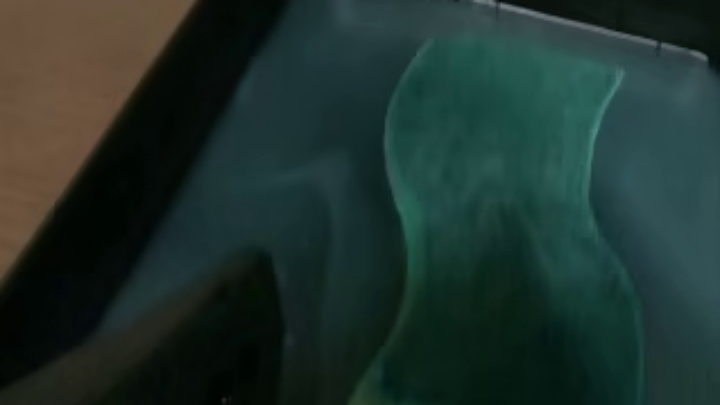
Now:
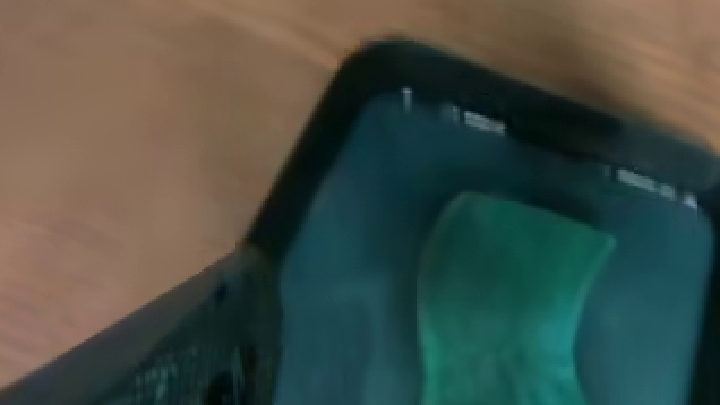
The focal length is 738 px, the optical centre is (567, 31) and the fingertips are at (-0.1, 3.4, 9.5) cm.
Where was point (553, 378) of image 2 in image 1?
[573, 232]
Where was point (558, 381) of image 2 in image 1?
[579, 235]
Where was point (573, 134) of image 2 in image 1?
out of view
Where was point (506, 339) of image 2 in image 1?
[507, 181]
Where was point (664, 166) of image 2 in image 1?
[663, 16]
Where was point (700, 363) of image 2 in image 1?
out of view
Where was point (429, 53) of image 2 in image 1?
out of view
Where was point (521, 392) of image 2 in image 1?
[537, 241]
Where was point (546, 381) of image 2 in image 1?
[565, 233]
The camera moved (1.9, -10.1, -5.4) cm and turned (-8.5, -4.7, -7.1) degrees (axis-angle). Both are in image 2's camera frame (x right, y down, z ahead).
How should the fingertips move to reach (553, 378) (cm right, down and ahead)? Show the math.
Same point in image 1: (573, 232)
Lens distortion: small
Corrected for the turn = (573, 232) rotated by (8.5, 4.7, 7.1) degrees = (615, 122)
Parallax in y = 122 - 378 = -256 px
Pixels from centre = 122 - 31 = 91 px
Depth = (focal length · move down - pixels from centre · move ahead) / parallax = (738 · (-10.1) - 91 · (-5.4)) / (-256) = (-7453.8 - (-491.4)) / (-256) = -6962.4 / (-256) = 27.2 cm
Right of the camera = (x - centre x) · depth / focal length = (553 - 567) · 27.2 / 738 = -0.5 cm
Down from the camera = (y - centre y) · depth / focal length = (378 - 31) · 27.2 / 738 = 12.8 cm
From the fingertips = (right, down, depth) - fingertips = (-0.5, 12.8, 27.2) - (-0.1, 3.4, 9.5) = (-0.4, 9.4, 17.7) cm
Between the fingers? no
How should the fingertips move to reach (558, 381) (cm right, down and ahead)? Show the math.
Same point in image 1: (579, 235)
Lens distortion: small
Corrected for the turn = (579, 235) rotated by (8.5, 4.7, 7.1) degrees = (620, 125)
Parallax in y = 125 - 381 = -256 px
Pixels from centre = 125 - 31 = 94 px
Depth = (focal length · move down - pixels from centre · move ahead) / parallax = (738 · (-10.1) - 94 · (-5.4)) / (-256) = (-7453.8 - (-507.6)) / (-256) = -6946.2 / (-256) = 27.1 cm
Right of the camera ≈ -0.4 cm
Down from the camera ≈ 13.0 cm
From the fingertips = (right, down, depth) - fingertips = (-0.4, 13.0, 27.1) - (-0.1, 3.4, 9.5) = (-0.3, 9.6, 17.6) cm
Between the fingers? no
